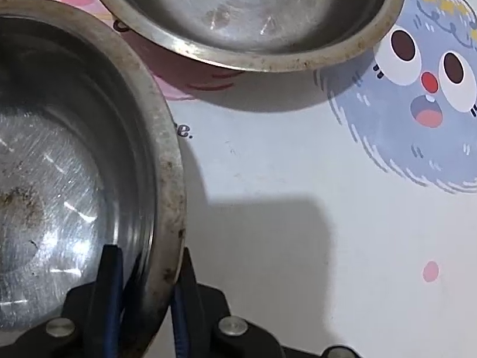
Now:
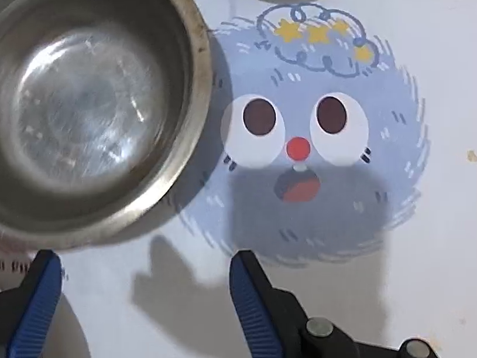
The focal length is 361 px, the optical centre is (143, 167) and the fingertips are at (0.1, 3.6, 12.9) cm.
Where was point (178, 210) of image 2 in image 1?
[329, 96]
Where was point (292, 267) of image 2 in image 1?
[417, 183]
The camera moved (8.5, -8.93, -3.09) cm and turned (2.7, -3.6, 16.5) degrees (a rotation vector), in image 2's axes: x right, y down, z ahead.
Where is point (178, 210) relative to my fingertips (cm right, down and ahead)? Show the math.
Same point in image 1: (329, 96)
Lens distortion: too large to triangulate
Depth ≈ 21.4 cm
Right of the camera = (x - centre x) × depth / focal length = (178 - 143) × 21.4 / 361 = 2.1 cm
Down from the camera = (y - centre y) × depth / focal length = (210 - 167) × 21.4 / 361 = 2.5 cm
Offset = (right, down, depth) - fingertips = (2.1, 2.5, 21.4) - (0.1, 3.6, 12.9) = (2.0, -1.1, 8.5) cm
Between the fingers? no
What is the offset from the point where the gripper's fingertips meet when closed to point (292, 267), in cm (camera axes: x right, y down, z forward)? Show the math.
Same point in image 1: (417, 183)
Lens distortion: too large to triangulate
Depth ≈ 19.2 cm
Right of the camera ≈ 8.7 cm
Down from the camera ≈ 5.9 cm
Offset = (right, down, depth) - fingertips = (8.7, 5.9, 19.2) - (0.1, 3.6, 12.9) = (8.6, 2.3, 6.3) cm
Between the fingers? no
